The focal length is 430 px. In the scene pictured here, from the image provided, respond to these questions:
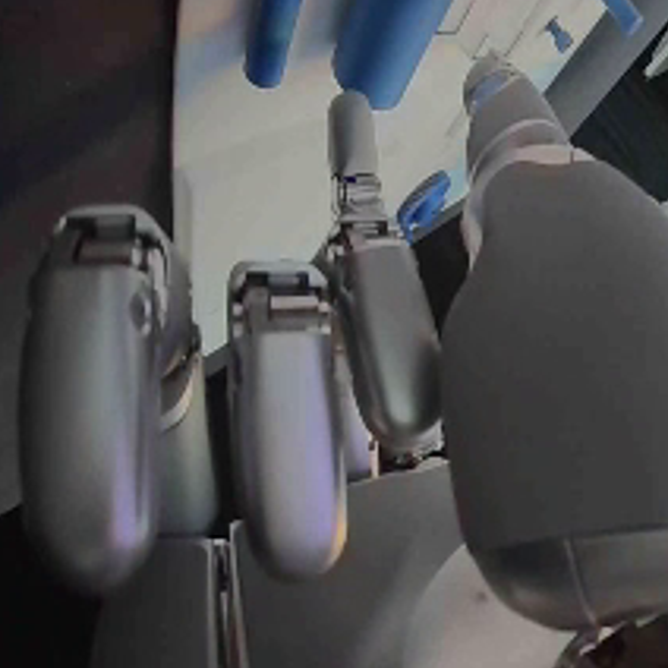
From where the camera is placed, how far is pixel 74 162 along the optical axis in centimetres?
13.3

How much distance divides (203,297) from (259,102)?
0.448 feet

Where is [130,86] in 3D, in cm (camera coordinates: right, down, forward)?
(-7.0, -6.0, 12.4)

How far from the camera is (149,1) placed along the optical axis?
0.341ft

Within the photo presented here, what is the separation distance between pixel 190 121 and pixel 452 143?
0.25 m

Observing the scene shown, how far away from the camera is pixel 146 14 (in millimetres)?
107

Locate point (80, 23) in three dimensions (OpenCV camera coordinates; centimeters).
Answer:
(-7.5, -6.2, 9.7)

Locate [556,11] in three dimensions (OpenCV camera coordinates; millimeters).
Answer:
(145, -173, 220)

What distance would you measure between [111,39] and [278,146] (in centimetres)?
9.9

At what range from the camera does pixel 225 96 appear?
0.490 ft

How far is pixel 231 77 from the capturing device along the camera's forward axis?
0.14 metres

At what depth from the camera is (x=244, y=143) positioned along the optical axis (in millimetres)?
178

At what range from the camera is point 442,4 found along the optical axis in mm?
117

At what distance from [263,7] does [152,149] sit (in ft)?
0.22

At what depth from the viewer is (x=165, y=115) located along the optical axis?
0.14m

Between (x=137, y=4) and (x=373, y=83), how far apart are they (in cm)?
8.4

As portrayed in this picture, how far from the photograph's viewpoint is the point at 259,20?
11.6cm
